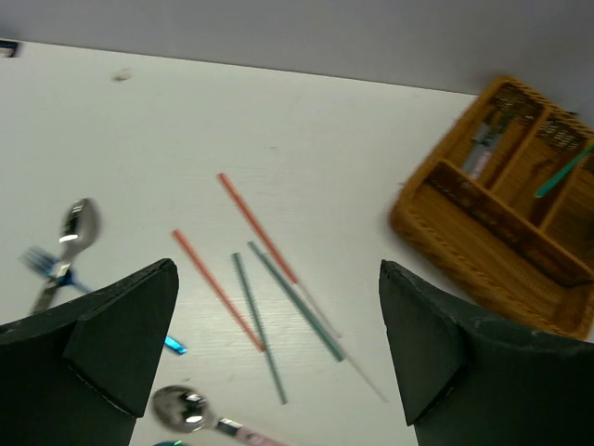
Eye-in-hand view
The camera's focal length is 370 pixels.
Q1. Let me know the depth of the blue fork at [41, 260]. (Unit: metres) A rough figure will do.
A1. approximately 0.43 metres

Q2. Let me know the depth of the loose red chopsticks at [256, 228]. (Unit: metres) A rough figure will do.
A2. approximately 0.50 metres

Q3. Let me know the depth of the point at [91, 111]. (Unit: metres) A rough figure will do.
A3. approximately 0.53 metres

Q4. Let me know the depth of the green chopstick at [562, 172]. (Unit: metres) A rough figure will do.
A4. approximately 0.60 metres

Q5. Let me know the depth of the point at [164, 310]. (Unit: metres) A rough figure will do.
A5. approximately 0.14 metres

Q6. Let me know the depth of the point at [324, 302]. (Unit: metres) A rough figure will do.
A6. approximately 0.47 metres

